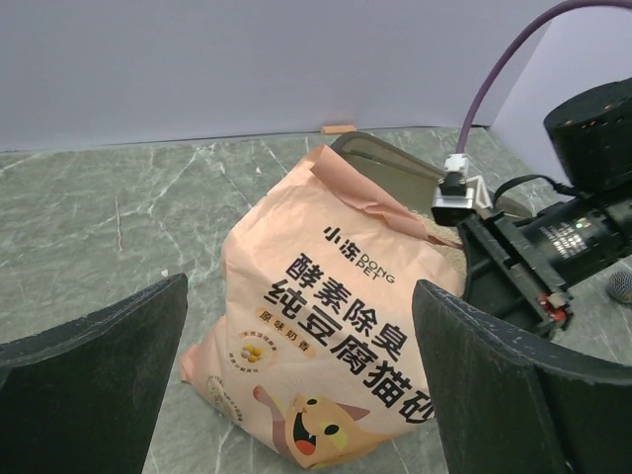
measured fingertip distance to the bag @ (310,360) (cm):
15.1
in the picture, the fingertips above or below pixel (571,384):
above
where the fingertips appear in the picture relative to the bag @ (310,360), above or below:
above
